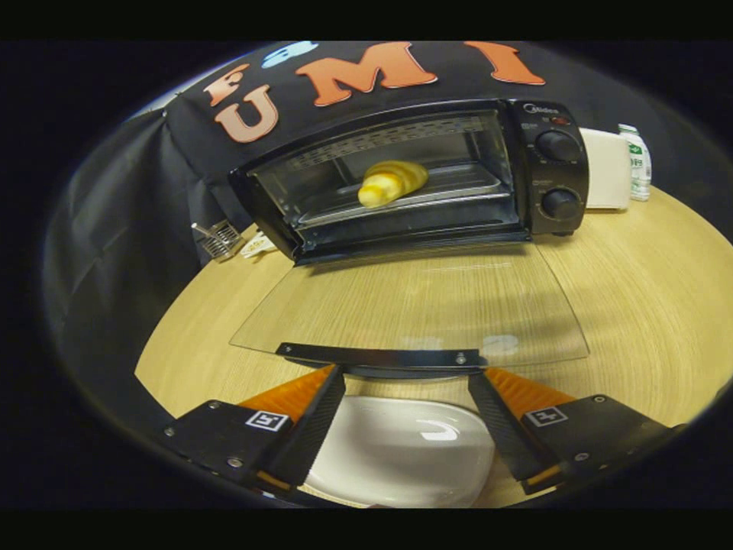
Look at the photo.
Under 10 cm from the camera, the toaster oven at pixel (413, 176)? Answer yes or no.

no

